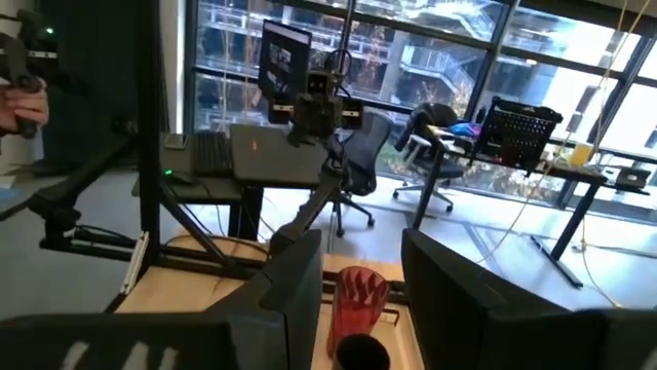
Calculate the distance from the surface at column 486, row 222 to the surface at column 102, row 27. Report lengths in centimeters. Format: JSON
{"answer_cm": 419}
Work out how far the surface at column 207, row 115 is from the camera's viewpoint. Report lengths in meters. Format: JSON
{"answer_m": 3.66}
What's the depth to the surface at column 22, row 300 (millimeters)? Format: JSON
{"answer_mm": 1751}
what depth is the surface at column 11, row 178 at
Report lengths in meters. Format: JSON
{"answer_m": 2.70}
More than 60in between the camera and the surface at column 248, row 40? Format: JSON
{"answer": true}
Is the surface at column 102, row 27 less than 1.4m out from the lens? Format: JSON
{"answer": false}
